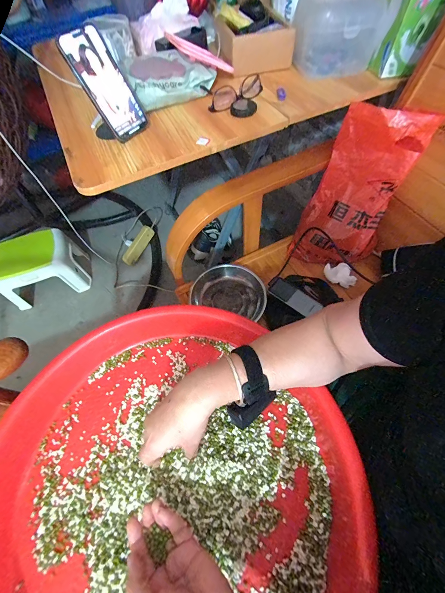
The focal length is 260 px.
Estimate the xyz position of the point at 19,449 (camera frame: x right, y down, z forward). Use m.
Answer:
(-0.335, 0.253, 0.429)

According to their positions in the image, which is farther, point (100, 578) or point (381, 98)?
point (381, 98)

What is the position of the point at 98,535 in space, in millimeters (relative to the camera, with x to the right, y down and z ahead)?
(-171, 331, 359)

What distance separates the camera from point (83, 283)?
1116 millimetres

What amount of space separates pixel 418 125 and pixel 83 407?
0.788m

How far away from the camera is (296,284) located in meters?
0.666

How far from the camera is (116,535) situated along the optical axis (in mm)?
355

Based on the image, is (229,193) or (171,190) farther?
(171,190)

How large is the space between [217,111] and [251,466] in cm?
65.1

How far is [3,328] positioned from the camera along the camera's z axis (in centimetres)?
109.8

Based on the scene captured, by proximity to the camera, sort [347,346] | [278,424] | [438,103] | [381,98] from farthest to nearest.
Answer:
1. [381,98]
2. [438,103]
3. [278,424]
4. [347,346]

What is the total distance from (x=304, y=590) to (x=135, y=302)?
930 millimetres

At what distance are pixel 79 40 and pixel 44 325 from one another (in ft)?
3.296

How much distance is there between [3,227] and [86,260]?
439 millimetres

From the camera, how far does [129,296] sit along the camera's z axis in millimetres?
1085

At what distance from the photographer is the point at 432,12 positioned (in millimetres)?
486

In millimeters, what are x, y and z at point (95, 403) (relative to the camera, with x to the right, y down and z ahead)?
(-223, 189, 458)

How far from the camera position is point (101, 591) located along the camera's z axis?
0.324 m

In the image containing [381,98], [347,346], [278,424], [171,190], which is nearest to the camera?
[347,346]

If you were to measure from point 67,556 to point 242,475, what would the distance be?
0.258 metres

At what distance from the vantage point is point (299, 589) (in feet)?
1.012

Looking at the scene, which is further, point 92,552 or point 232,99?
point 232,99

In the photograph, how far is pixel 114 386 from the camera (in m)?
0.469
